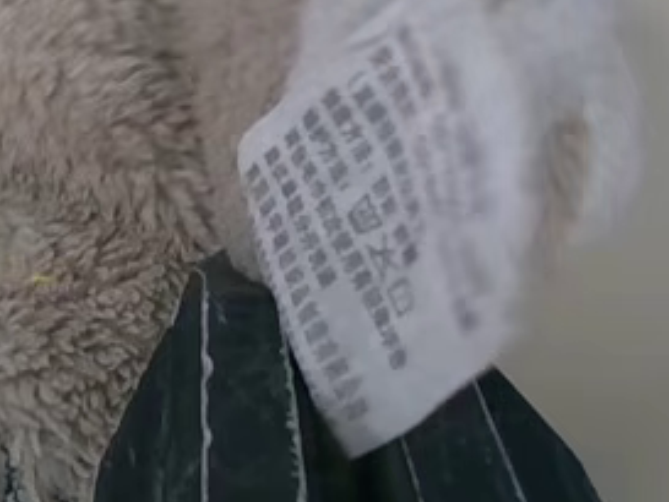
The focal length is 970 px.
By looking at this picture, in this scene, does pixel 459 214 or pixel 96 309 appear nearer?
pixel 459 214

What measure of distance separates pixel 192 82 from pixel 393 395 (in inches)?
1.70

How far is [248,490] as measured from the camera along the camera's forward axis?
0.205 feet

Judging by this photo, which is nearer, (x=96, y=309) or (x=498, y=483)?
(x=498, y=483)

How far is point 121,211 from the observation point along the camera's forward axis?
0.099 meters

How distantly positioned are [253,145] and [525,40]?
0.075 feet

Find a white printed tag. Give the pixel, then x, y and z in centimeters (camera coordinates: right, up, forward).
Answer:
[395, 211], at (0.4, 0.3, 6.9)

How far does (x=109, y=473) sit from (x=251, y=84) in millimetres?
40

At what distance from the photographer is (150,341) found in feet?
0.309

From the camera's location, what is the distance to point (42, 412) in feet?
0.302

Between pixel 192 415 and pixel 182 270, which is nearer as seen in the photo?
pixel 192 415

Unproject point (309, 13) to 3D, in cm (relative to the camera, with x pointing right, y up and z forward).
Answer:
(-0.2, 2.2, 8.7)

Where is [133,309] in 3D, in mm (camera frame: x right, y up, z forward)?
(-20, -6, 96)

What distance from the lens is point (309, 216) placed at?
7.3cm

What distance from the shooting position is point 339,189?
0.072 meters

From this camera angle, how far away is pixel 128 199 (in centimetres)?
9.9

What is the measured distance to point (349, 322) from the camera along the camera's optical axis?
0.070 meters
